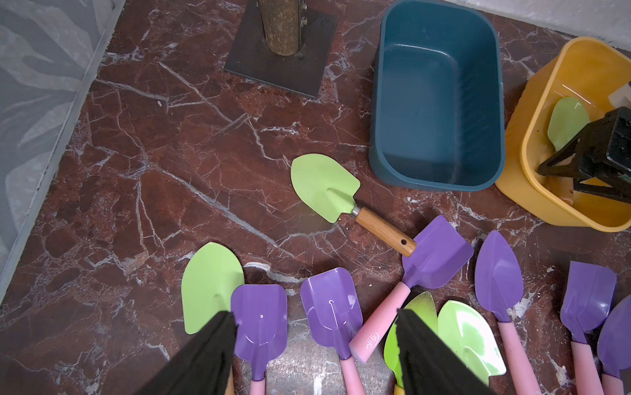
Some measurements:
Prompt: If you walked around to the far side and faced the camera, would the shovel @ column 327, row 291 be on your left or right relative to the purple blade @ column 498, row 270?
Response: right

Prompt: Is the purple blade more or less of a hazard to an arm working on the left side of the view than to one on the right?
Response: less

